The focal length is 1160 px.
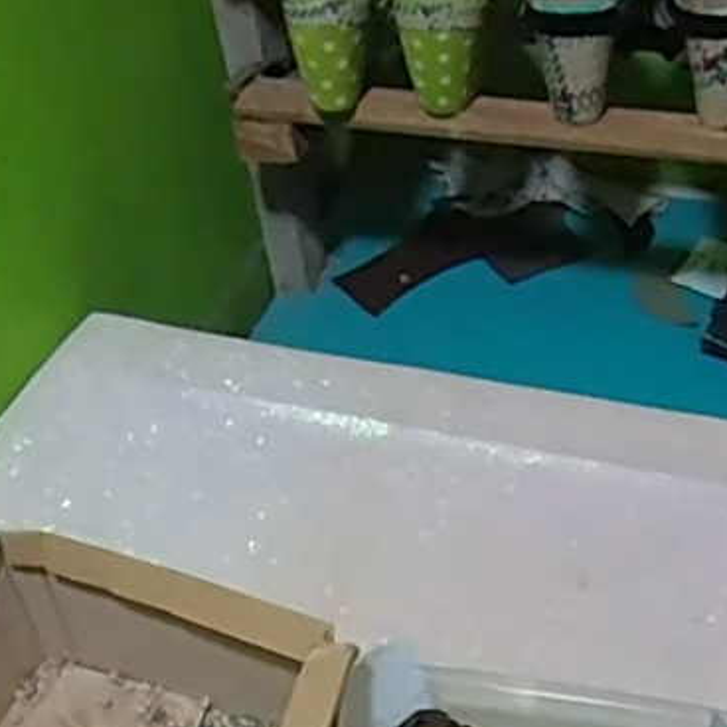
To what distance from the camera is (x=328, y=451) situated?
761 millimetres

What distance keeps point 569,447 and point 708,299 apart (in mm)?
389

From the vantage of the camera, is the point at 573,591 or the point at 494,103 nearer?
the point at 573,591

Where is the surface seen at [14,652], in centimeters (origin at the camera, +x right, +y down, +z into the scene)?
(-19.0, 15.8, 65.1)

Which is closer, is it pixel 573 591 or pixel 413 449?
pixel 573 591

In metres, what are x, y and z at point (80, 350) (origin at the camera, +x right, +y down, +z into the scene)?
(-0.204, -0.009, 0.856)

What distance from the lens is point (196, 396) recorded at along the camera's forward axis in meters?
0.816

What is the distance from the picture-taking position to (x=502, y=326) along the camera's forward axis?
1096mm

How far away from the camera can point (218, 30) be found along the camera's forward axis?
969 millimetres

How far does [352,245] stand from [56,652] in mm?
618

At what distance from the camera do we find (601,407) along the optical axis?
75.2 centimetres

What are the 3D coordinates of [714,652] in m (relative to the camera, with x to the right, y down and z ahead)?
(0.192, 0.159, 0.627)

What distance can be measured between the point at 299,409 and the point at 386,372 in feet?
0.214

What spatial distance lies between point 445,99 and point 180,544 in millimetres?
365

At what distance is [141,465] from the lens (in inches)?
30.73

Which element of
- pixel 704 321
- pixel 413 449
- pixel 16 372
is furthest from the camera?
pixel 704 321

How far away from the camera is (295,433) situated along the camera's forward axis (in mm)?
775

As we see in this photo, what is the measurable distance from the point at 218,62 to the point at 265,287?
223 millimetres

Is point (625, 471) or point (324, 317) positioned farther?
point (324, 317)

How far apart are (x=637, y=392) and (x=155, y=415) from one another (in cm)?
46.5

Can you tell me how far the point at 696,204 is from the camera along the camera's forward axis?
3.845 ft

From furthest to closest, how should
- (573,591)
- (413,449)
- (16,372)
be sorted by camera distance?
1. (16,372)
2. (413,449)
3. (573,591)

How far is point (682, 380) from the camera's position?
102.9 cm
